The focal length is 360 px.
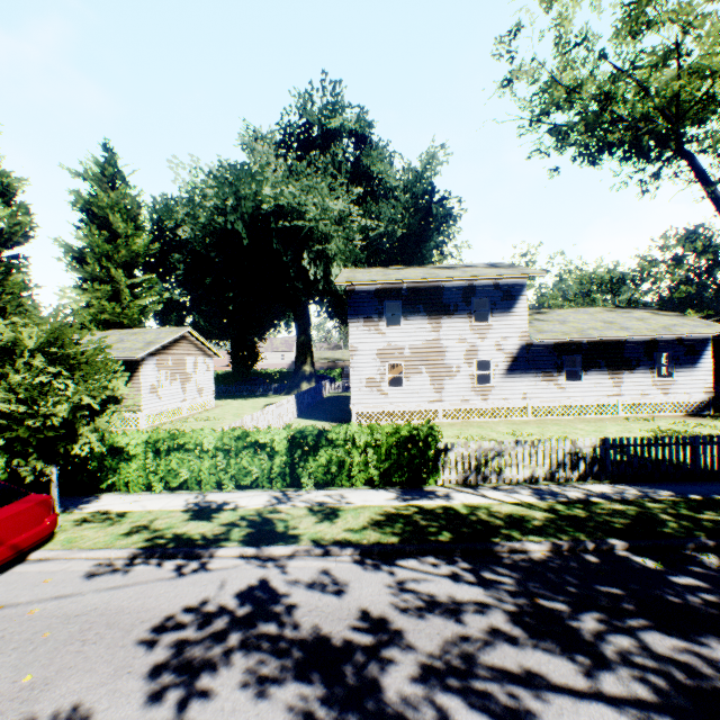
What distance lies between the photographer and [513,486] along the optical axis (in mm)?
10070

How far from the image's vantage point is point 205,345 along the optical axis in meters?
30.8

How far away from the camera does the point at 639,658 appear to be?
174 inches

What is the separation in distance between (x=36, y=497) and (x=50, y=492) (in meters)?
5.00

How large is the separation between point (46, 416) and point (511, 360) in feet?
65.6

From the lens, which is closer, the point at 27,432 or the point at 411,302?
the point at 27,432

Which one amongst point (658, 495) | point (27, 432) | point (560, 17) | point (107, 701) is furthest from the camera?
point (560, 17)

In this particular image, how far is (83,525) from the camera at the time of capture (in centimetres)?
854

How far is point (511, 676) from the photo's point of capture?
4.25 metres

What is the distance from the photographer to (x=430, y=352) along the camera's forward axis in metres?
20.7

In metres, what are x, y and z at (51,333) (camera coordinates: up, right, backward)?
(0.61, -7.10, -8.27)

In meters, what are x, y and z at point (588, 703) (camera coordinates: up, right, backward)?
(-3.71, 2.47, -3.88)

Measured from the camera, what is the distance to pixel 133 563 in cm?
706

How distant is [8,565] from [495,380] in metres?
20.1

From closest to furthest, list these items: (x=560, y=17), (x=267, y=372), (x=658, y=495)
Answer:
(x=658, y=495) → (x=560, y=17) → (x=267, y=372)

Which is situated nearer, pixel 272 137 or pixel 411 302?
pixel 411 302

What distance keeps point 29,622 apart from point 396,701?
18.5 ft

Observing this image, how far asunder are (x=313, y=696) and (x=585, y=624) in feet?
12.4

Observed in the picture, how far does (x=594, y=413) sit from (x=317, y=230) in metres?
24.2

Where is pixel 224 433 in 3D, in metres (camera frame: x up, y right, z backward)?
(-2.17, -4.00, -10.61)

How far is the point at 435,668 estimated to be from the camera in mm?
4391

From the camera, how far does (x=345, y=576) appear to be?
250 inches

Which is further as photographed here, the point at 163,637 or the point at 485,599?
the point at 485,599
